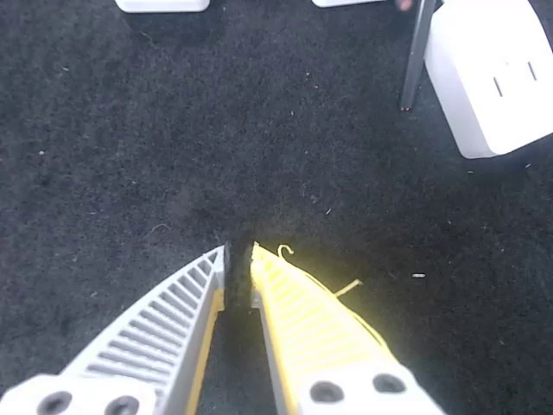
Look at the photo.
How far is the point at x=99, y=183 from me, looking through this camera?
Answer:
approximately 127 millimeters
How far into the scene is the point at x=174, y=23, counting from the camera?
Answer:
approximately 130 millimeters
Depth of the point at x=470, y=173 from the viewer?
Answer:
approximately 138 millimeters
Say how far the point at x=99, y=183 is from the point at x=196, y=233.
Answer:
approximately 35 millimeters
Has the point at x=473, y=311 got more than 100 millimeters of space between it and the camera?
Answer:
yes
